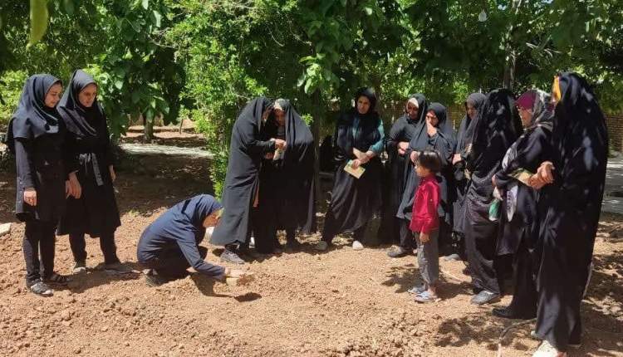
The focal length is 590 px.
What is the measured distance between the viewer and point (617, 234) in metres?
6.66

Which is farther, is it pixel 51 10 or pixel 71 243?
pixel 71 243

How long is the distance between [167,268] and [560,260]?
9.44 ft

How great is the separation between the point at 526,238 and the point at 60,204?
3387mm

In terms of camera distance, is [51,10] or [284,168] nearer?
[51,10]

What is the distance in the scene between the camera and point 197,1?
241 inches

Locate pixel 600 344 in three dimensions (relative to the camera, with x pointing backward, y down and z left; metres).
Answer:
(-3.67, 1.04, -1.81)

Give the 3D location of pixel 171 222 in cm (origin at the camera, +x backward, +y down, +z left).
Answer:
(-442, 34, 106)

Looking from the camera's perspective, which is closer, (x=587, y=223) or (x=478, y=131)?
(x=587, y=223)

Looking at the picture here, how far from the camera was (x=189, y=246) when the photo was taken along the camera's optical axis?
427 centimetres

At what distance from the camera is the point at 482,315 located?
422 centimetres

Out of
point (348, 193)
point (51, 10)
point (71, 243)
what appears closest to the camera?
point (51, 10)

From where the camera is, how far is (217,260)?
212 inches

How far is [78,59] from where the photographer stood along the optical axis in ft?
27.9

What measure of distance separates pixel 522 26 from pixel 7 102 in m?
10.1

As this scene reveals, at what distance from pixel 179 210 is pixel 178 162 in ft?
26.1

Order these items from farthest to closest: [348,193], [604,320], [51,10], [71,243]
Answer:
[348,193], [71,243], [604,320], [51,10]

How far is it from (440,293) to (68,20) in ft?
19.2

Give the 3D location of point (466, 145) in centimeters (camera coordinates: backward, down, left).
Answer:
(-498, -28, -132)

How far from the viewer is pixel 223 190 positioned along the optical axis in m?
5.50

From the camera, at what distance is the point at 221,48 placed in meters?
6.09

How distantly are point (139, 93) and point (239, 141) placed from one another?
2.01 m

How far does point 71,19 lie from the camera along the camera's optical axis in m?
6.65
